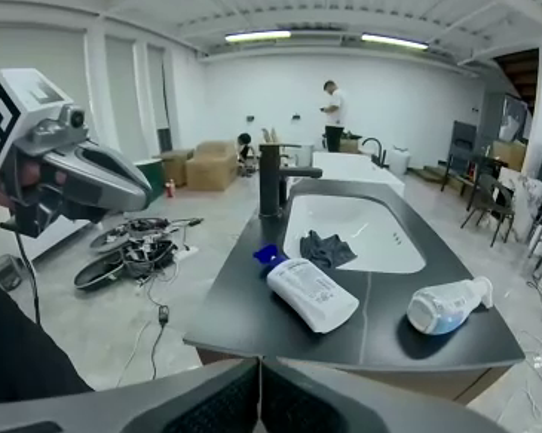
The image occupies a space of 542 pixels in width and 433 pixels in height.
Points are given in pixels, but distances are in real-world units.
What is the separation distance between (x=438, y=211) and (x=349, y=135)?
7.963ft

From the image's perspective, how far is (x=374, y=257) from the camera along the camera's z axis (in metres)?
0.585

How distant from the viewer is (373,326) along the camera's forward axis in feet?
0.841

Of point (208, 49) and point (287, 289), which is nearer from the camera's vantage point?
point (287, 289)

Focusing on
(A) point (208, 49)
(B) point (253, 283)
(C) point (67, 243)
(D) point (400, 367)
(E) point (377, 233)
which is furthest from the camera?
(A) point (208, 49)

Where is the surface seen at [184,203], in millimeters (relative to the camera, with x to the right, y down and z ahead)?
(-1129, -182, 2846)

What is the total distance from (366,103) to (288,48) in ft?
6.661

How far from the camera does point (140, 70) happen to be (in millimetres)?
3285

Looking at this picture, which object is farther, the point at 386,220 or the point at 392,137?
the point at 392,137

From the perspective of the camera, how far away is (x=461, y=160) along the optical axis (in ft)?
11.582

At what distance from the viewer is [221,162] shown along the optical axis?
320.1 centimetres

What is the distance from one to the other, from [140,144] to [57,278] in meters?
2.922

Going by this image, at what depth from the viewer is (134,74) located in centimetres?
324.8

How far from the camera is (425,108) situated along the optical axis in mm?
4319

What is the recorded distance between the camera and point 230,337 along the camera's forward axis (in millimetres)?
245

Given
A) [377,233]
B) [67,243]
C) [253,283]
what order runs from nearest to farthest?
[253,283], [377,233], [67,243]

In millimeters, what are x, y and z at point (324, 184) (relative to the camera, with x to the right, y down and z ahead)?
(209, -127, 873)

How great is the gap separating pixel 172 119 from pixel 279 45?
279.8cm

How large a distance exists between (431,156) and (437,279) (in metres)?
5.700

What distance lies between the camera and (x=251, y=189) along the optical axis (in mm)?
3344

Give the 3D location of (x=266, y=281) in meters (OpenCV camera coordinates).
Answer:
(-0.007, 0.103, 0.346)

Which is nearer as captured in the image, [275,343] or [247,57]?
[275,343]

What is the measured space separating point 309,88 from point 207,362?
5553mm
